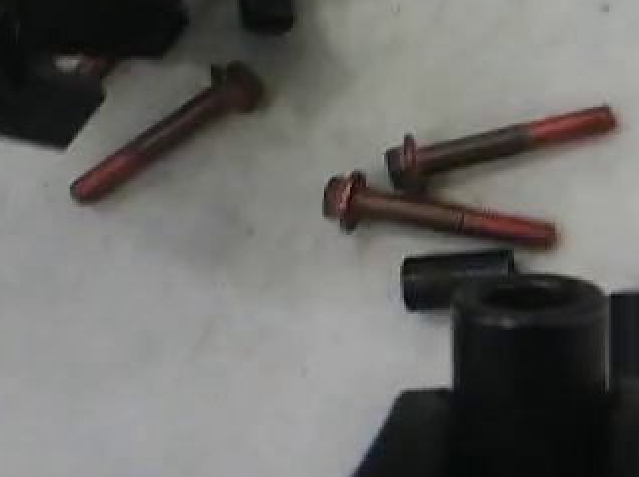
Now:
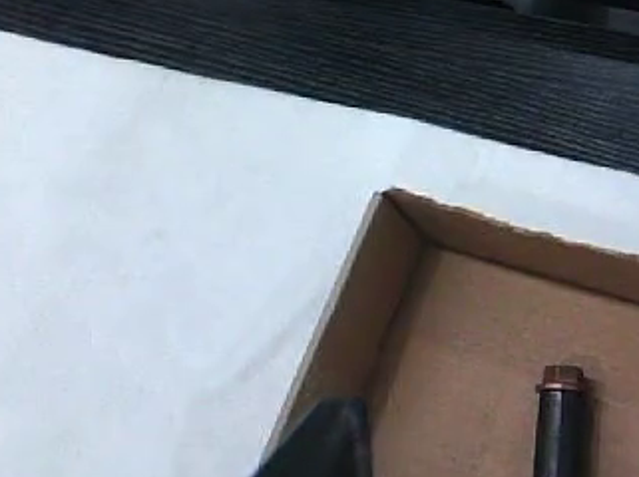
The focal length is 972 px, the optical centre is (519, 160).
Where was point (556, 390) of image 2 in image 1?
out of view
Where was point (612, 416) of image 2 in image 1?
out of view
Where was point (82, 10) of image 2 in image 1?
out of view
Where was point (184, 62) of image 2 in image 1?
out of view
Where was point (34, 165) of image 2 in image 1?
out of view
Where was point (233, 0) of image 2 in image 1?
out of view
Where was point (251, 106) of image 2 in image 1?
out of view
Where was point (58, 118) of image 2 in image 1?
out of view
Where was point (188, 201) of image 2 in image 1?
out of view
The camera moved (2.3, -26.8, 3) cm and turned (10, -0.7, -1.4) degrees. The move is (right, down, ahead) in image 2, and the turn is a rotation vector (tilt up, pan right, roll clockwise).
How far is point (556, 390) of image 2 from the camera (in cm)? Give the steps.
Same point in image 1: out of view, so can't triangulate
Depth by eye ≈ 35.7 cm
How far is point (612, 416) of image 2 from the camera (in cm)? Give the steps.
Same point in image 1: out of view, so can't triangulate
Depth by eye ≈ 36.3 cm
